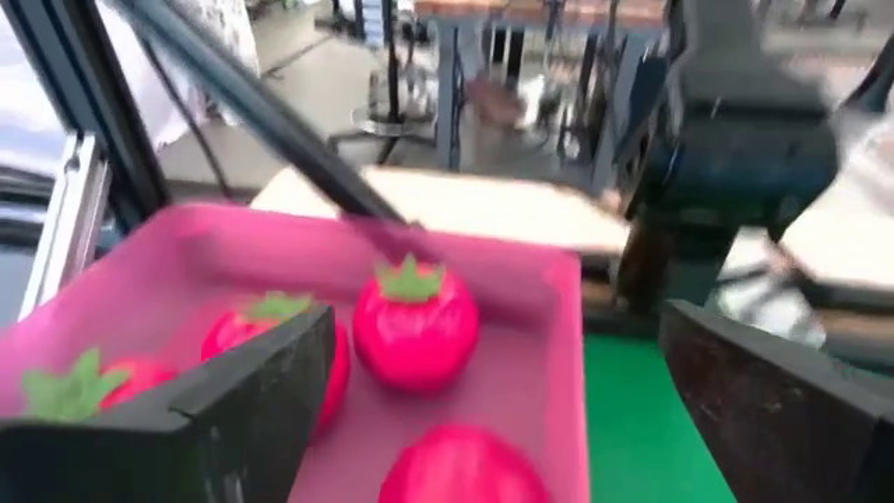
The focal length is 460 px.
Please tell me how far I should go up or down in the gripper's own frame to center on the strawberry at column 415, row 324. down: 0.061 metres
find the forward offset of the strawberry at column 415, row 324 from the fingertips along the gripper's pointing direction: 0.112 metres
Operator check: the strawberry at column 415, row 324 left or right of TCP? left
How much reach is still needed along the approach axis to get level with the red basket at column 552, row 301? 0.141 metres
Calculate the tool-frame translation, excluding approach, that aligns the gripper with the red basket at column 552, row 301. right: 0.050 metres; down: 0.062 metres
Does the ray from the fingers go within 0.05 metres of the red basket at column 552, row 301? nope
